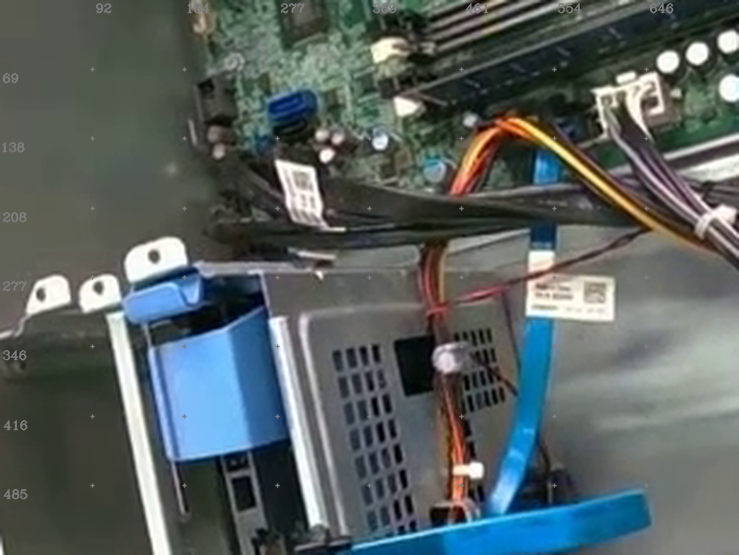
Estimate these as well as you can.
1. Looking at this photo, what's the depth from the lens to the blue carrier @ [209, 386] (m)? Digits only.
0.207
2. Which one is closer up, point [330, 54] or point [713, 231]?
point [713, 231]
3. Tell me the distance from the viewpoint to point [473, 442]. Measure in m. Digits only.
0.276
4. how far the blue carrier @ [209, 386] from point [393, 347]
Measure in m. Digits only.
0.064
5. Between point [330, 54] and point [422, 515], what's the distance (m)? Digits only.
0.181
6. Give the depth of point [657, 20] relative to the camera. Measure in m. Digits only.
0.278
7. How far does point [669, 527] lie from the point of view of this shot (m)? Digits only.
0.316
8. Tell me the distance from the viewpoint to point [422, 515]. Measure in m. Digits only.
0.248
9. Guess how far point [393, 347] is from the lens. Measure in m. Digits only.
0.257
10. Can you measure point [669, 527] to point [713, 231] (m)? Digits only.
0.125
